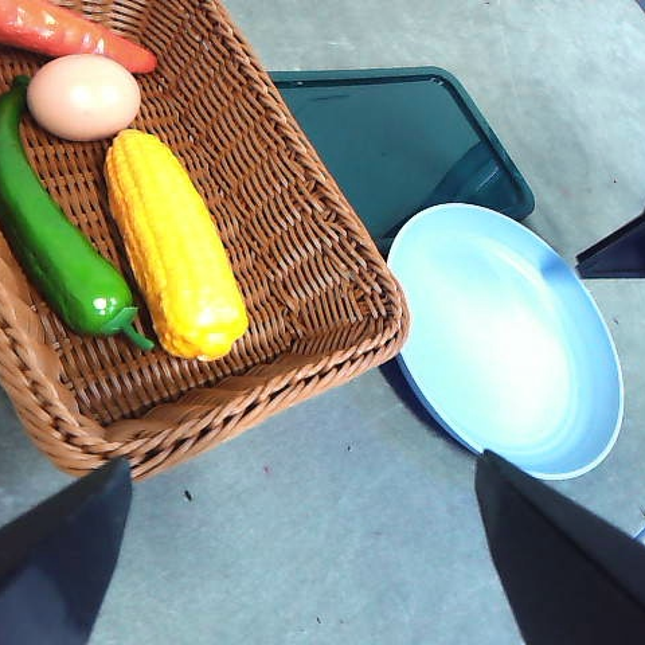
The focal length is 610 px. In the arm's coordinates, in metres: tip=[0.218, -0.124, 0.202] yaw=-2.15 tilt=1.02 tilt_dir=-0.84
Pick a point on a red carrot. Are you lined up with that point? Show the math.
Red carrot: at (36, 26)
Spot straight below the gripper: (145, 619)
Offset right in the picture ≈ -0.109 m
Offset up in the picture ≈ 0.261 m
Picture right, in the arm's axes = (cos(yaw), sin(yaw)) = (cos(-2.15), sin(-2.15)) = (-0.547, -0.837)
Picture up, in the arm's axes = (-sin(yaw), cos(yaw)) = (0.837, -0.547)
Move = offset right × picture right + offset up × picture up = -0.109 × (-0.547, -0.837) + 0.261 × (0.837, -0.547) = (0.278, -0.052) m
Goal = tip + move = (0.218, -0.124) + (0.278, -0.052) = (0.496, -0.176) m
Distance to move = √(0.278² + (-0.052)²) = 0.283 m
Lined up (within 0.02 m)? 0.283 ≥ 0.02, so no
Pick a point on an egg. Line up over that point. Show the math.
Egg: at (82, 94)
Spot straight below the gripper: (145, 619)
Offset right in the picture ≈ -0.079 m
Offset up in the picture ≈ 0.233 m
Picture right, in the arm's axes = (cos(yaw), sin(yaw)) = (cos(-2.15), sin(-2.15)) = (-0.547, -0.837)
Picture up, in the arm's axes = (-sin(yaw), cos(yaw)) = (0.837, -0.547)
Move = offset right × picture right + offset up × picture up = -0.079 × (-0.547, -0.837) + 0.233 × (0.837, -0.547) = (0.238, -0.061) m
Goal = tip + move = (0.218, -0.124) + (0.238, -0.061) = (0.456, -0.185) m
Distance to move = √(0.238² + (-0.061)²) = 0.246 m
Already lined up (within 0.02 m)? 0.246 ≥ 0.02, so no
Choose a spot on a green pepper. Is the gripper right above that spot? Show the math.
Green pepper: at (78, 282)
Spot straight below the gripper: (145, 619)
Offset right in the picture ≈ -0.059 m
Offset up in the picture ≈ 0.126 m
Picture right, in the arm's axes = (cos(yaw), sin(yaw)) = (cos(-2.15), sin(-2.15)) = (-0.547, -0.837)
Picture up, in the arm's axes = (-sin(yaw), cos(yaw)) = (0.837, -0.547)
Move = offset right × picture right + offset up × picture up = -0.059 × (-0.547, -0.837) + 0.126 × (0.837, -0.547) = (0.138, -0.020) m
Goal = tip + move = (0.218, -0.124) + (0.138, -0.020) = (0.356, -0.144) m
Distance to move = √(0.138² + (-0.020)²) = 0.139 m
Lined up (within 0.02 m)? 0.139 ≥ 0.02, so no
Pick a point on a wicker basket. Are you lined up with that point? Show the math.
Wicker basket: at (97, 399)
Spot straight below the gripper: (145, 619)
Offset right in the picture ≈ -0.039 m
Offset up in the picture ≈ 0.088 m
Picture right, in the arm's axes = (cos(yaw), sin(yaw)) = (cos(-2.15), sin(-2.15)) = (-0.547, -0.837)
Picture up, in the arm's axes = (-sin(yaw), cos(yaw)) = (0.837, -0.547)
Move = offset right × picture right + offset up × picture up = -0.039 × (-0.547, -0.837) + 0.088 × (0.837, -0.547) = (0.095, -0.015) m
Goal = tip + move = (0.218, -0.124) + (0.095, -0.015) = (0.313, -0.139) m
Distance to move = √(0.095² + (-0.015)²) = 0.096 m
Lined up (within 0.02 m)? 0.096 ≥ 0.02, so no
